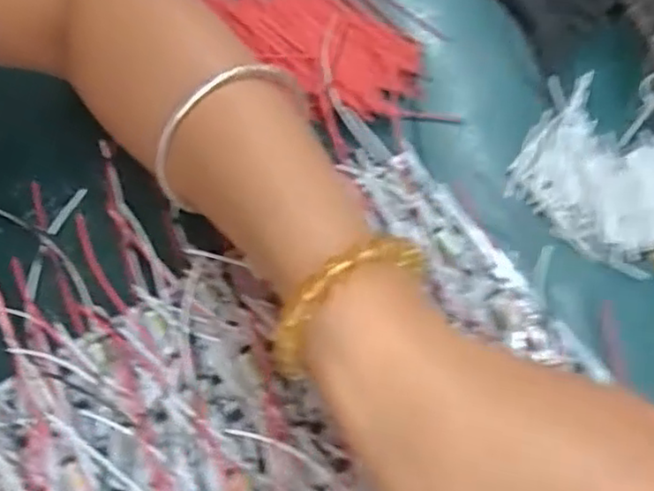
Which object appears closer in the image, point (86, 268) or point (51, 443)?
point (51, 443)

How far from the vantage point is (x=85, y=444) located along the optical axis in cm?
24.3

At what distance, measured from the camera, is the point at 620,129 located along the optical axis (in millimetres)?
290

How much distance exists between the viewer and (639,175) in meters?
0.279

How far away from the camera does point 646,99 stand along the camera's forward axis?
0.939ft

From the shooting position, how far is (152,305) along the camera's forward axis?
26.8cm

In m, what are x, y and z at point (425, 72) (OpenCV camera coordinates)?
(0.048, -0.084, 0.321)

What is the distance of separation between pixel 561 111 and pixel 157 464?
223 millimetres

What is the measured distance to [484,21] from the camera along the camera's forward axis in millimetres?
334

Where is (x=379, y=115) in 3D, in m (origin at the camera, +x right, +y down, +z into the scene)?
(0.024, -0.061, 0.308)

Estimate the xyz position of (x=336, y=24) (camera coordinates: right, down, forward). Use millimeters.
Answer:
(5, -113, 335)

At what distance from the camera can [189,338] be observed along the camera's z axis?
0.261m

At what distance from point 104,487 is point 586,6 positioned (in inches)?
11.70

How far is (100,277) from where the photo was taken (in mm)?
275

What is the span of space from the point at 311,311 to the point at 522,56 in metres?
0.204

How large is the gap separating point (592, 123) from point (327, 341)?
0.183 m

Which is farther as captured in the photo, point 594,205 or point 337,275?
point 594,205

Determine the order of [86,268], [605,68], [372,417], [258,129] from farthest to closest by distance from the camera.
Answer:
[605,68], [86,268], [258,129], [372,417]

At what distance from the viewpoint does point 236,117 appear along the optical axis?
22.9 centimetres

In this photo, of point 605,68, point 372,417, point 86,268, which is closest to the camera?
point 372,417

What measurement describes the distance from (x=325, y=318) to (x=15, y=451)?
134 millimetres
